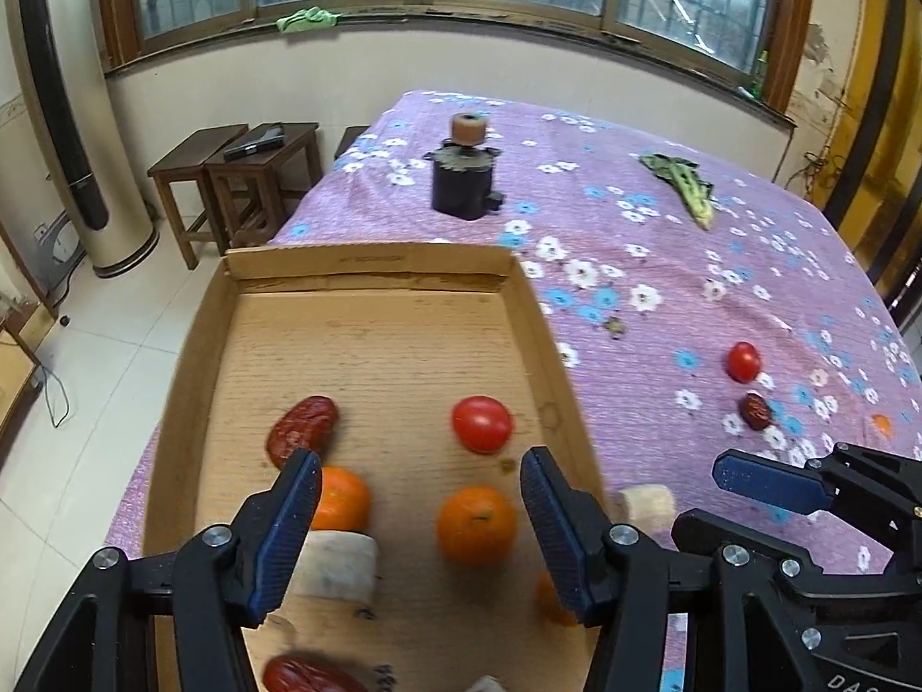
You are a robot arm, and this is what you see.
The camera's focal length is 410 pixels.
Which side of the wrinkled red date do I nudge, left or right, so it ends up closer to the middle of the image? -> Left.
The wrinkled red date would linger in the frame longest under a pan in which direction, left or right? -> Left.
